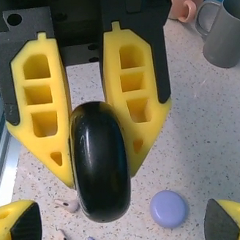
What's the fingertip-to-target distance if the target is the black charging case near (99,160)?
The gap is 0.019 m.
